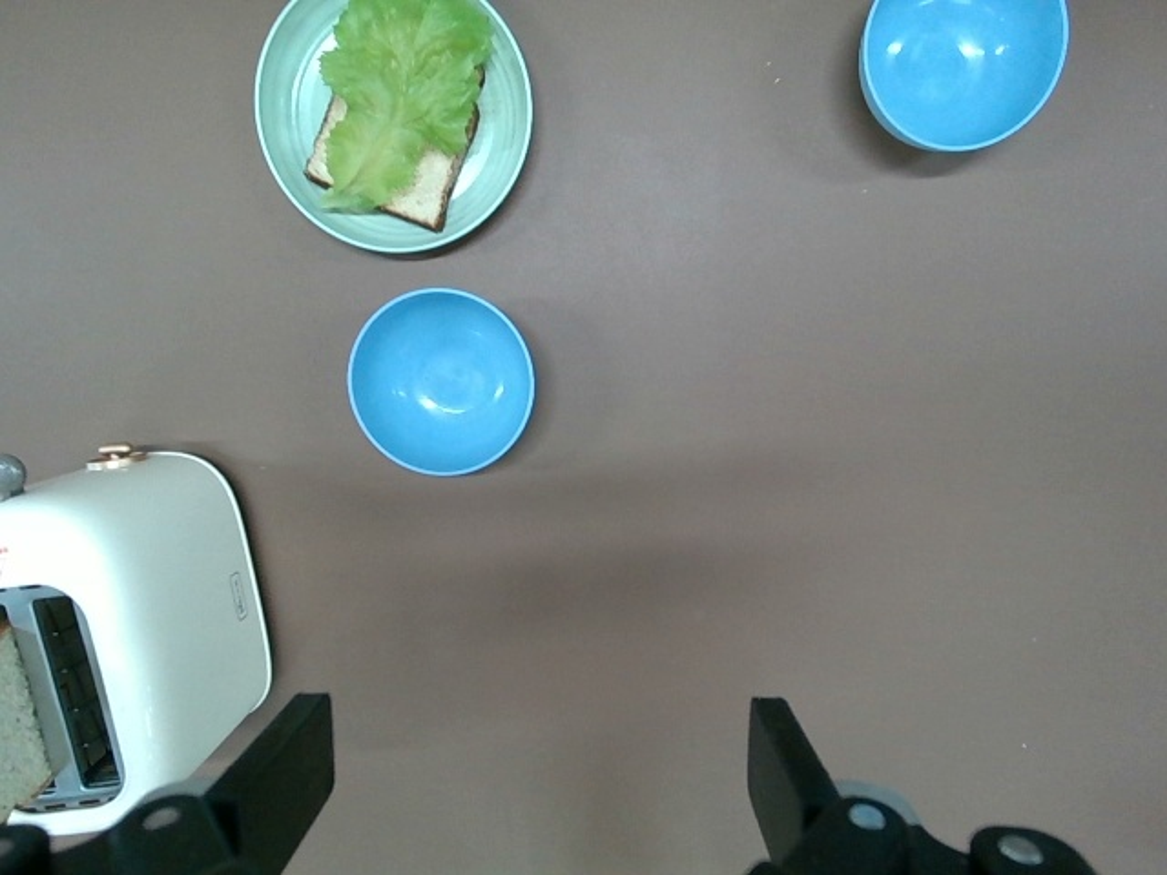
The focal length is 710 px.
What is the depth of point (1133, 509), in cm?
57.1
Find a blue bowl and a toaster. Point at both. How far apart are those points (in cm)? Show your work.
Blue bowl: at (440, 365), depth ≈ 54.8 cm
Toaster: at (132, 602), depth ≈ 43.4 cm
Difference in the image plane ≈ 23.2 cm
Depth difference = 54.8 - 43.4 = 11.4 cm
Distance = √(difference in the image plane² + depth difference²) = √(23.2² + 11.4²) = 25.8 cm
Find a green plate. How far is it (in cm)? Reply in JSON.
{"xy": [294, 95], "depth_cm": 51.7}
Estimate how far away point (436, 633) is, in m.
0.599
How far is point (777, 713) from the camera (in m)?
0.138
